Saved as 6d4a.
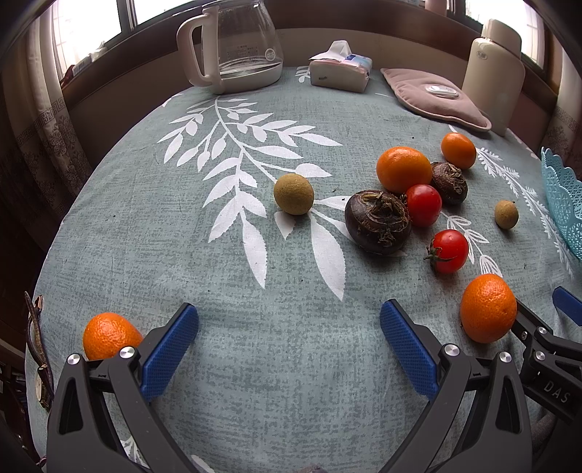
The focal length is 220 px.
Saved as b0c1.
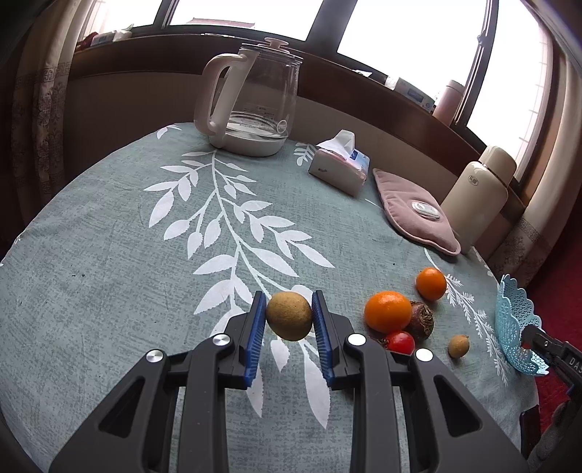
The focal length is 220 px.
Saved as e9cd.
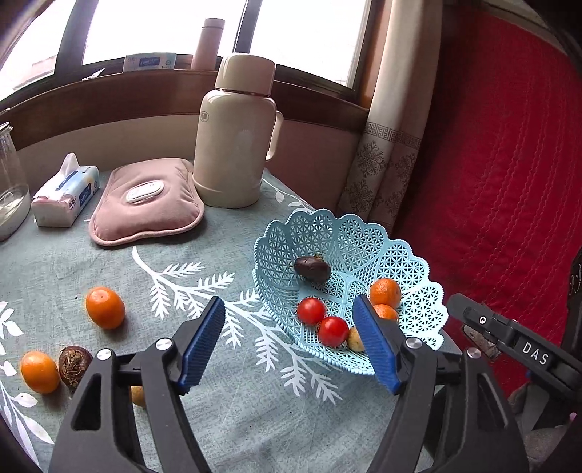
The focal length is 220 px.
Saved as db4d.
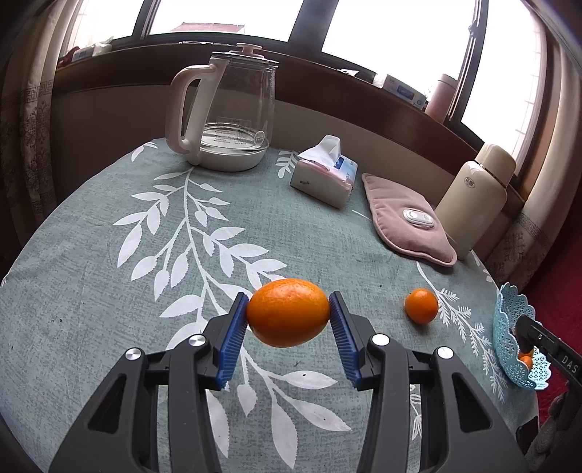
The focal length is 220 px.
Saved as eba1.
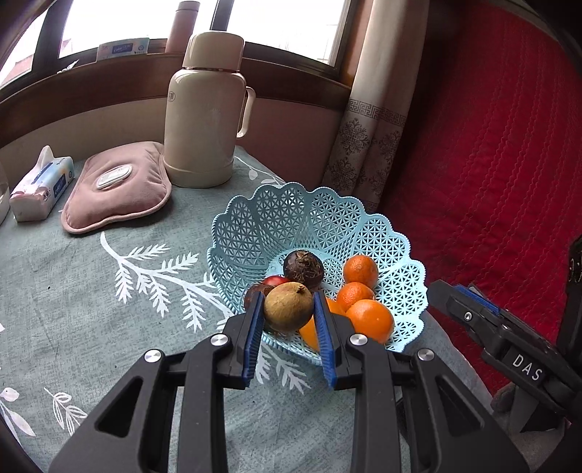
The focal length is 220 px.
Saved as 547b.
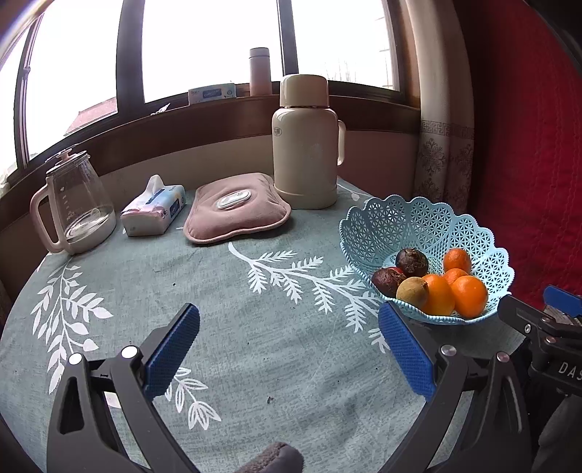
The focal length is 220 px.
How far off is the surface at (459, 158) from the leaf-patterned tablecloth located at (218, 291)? Approximately 948 millimetres
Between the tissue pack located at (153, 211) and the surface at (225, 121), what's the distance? Approximately 321 millimetres
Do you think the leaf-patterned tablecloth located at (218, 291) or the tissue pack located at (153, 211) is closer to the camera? The leaf-patterned tablecloth
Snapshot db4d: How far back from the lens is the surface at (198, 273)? Approximately 181 millimetres
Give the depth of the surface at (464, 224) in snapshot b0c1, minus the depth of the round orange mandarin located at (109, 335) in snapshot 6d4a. 288 millimetres
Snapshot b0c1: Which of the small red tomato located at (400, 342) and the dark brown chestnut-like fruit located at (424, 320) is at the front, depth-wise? The small red tomato
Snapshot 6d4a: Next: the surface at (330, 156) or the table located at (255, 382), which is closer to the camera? The table located at (255, 382)
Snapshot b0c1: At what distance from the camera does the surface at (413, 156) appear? Approximately 530 millimetres
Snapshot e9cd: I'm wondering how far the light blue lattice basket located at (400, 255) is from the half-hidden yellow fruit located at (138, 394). Approximately 322 millimetres
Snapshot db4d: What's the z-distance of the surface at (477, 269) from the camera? Approximately 357 millimetres
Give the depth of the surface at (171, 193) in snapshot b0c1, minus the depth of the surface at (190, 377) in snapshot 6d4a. 118 millimetres
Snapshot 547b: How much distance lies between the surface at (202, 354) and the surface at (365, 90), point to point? Approximately 947 millimetres
